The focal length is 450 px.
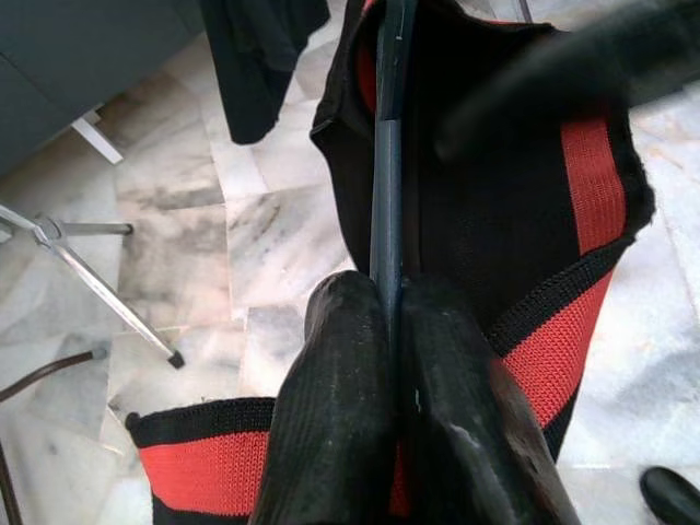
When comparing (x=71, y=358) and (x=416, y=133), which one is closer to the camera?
(x=416, y=133)

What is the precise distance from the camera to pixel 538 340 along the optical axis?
9.1cm

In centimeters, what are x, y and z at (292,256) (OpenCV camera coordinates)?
(-14.3, -1.1, 104.0)

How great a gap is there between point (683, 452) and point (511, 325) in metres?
0.832

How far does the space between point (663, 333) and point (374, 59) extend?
887mm

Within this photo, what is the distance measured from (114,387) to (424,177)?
107.7cm

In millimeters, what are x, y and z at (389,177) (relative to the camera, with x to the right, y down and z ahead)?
(9, -19, 103)

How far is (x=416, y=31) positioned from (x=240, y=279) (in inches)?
38.50

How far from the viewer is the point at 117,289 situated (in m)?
1.128

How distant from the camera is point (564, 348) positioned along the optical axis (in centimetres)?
9.2

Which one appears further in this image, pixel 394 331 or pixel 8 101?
pixel 8 101

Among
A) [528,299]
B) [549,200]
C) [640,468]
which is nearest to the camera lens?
[528,299]

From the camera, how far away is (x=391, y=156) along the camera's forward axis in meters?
0.106

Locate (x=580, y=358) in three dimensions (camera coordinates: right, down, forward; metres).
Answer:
(0.049, 0.021, 0.094)

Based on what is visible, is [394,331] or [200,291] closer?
[394,331]

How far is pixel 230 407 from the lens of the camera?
9.4cm

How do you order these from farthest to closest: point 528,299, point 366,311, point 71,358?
point 71,358, point 528,299, point 366,311

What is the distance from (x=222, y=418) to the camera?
94mm

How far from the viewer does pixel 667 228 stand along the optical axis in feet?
2.899

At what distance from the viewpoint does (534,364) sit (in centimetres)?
8.9

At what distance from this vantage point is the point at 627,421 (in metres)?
0.737

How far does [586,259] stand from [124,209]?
136.8 centimetres

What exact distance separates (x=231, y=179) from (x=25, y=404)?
2.399 feet
